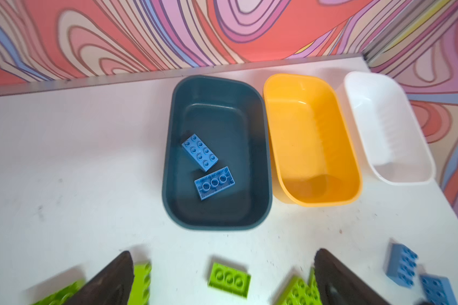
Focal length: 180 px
1. If the image were rotated a full 360 degrees, which side would the yellow tub at (316,170) be on, left or right? Return JSON.
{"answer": "right"}
2. Someone behind the camera is looking at the blue brick at (403,257). Which way should they turn their head to see the blue lego at (218,180), left or right? Return JSON.
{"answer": "left"}
3. If the gripper ignored the item closer to the image's bottom edge, which of the blue brick at (403,257) or the blue lego at (218,180) would it pick? Return JSON.
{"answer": "the blue lego"}
4. Would a left-to-right scan of this photo reach the blue brick at (403,257) before the blue lego at (218,180)? Return JSON.
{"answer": "no"}
